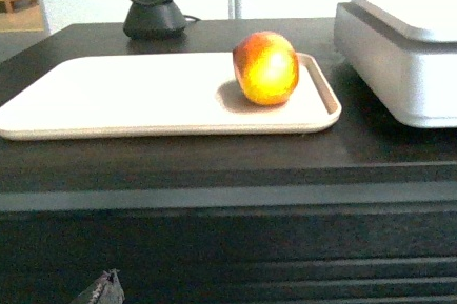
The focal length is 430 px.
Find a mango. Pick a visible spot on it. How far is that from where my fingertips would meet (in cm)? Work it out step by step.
Where the fingertips would meet: at (287, 277), depth ≈ 10.0 cm
Mango: at (264, 66), depth ≈ 37.6 cm
Forward = object depth - fingertip depth = 37.6 - 10.0 = 27.6 cm
Right of the fingertips ≈ 0.4 cm
Down from the fingertips ≈ -12.5 cm
Straight-line distance = √(forward² + right² + down²) = √(27.6² + 0.4² + (-12.5)²) = 30.3 cm
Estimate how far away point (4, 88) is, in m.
0.492
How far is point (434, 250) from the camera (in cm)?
33.4
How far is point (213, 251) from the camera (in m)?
0.330
